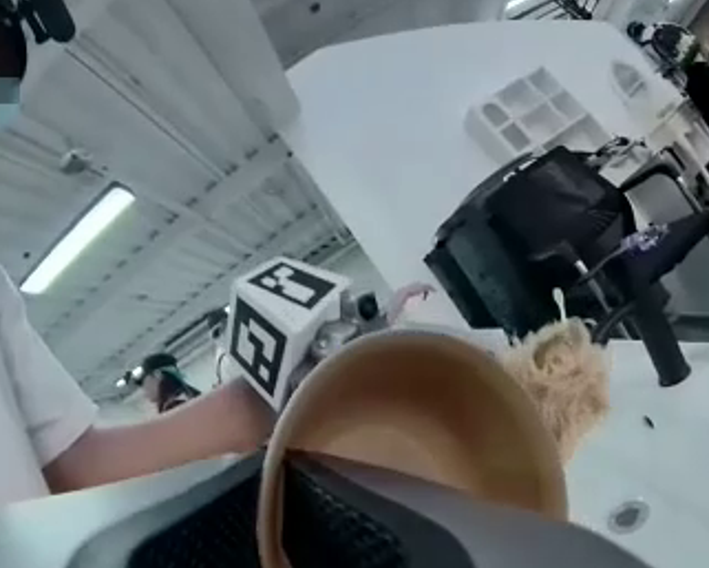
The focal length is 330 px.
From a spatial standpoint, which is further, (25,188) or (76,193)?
(76,193)

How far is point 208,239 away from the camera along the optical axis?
3.552m

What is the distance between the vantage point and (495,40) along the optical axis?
3164 millimetres

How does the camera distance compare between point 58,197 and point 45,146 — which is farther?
point 58,197

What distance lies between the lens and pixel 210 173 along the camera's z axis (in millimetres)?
2686

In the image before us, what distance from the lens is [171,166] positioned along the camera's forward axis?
2296 millimetres

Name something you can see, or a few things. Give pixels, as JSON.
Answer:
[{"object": "scrubber", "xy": [570, 372]}]

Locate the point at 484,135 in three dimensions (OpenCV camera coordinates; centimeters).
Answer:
(123.2, -134.4, 294.7)

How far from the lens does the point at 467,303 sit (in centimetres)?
223.3

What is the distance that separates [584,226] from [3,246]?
3.632 meters

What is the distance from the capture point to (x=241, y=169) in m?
2.831

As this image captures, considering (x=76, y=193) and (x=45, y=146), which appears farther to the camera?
(x=76, y=193)

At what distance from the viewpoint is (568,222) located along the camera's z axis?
54.64 inches

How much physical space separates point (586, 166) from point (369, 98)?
240.8 centimetres

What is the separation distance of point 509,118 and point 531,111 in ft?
0.824

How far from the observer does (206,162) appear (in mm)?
2512

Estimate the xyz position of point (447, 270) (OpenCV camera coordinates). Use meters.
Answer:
(0.637, -0.091, 2.310)

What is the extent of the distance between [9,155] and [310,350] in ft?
7.859
